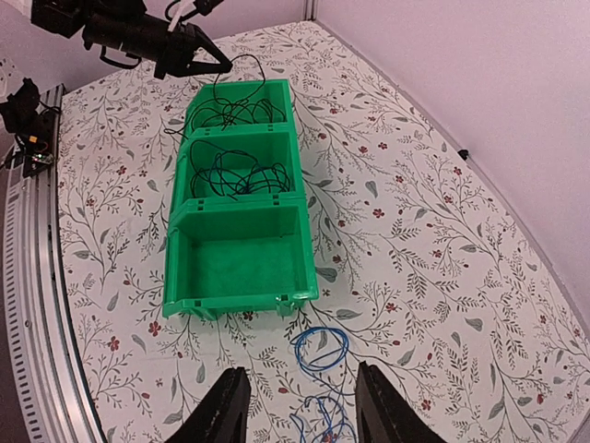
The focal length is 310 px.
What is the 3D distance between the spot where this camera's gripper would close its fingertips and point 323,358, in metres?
0.282

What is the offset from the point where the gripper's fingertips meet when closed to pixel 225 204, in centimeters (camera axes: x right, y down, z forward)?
(-8.3, -7.0, 26.4)

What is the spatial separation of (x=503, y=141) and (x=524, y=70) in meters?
0.137

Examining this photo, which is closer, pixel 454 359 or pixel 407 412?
pixel 407 412

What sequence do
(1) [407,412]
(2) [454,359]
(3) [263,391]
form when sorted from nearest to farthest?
(1) [407,412]
(3) [263,391]
(2) [454,359]

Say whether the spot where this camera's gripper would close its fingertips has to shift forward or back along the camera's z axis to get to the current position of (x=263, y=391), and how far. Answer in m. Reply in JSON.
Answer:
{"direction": "forward", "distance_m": 0.233}

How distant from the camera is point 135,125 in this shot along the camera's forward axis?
1.741ft

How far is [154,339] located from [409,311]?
330mm

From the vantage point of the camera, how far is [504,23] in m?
0.354

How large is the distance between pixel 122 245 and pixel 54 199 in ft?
0.623

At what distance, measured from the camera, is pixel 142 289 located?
378mm

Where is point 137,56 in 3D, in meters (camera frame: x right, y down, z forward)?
(-0.207, -0.212, 0.338)

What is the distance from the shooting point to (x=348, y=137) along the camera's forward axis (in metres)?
0.532

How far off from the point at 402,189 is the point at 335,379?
304 millimetres

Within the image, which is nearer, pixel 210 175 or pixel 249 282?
pixel 249 282

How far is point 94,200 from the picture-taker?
443 millimetres

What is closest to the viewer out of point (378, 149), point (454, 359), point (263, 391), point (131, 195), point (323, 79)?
point (263, 391)

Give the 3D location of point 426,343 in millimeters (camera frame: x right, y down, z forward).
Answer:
(168, 160, 361)

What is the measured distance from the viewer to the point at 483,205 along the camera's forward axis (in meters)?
0.477

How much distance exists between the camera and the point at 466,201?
478 millimetres

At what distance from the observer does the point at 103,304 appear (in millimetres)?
362

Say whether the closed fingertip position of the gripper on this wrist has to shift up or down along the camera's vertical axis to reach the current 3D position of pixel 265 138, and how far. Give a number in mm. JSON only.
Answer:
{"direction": "up", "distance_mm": 164}

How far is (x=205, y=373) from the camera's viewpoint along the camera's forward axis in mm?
332

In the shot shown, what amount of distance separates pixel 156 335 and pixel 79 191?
0.958ft

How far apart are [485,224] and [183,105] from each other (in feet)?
1.932

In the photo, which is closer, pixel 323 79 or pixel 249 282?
pixel 249 282

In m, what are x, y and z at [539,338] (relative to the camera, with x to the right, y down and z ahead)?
(0.375, 0.183, 0.360)
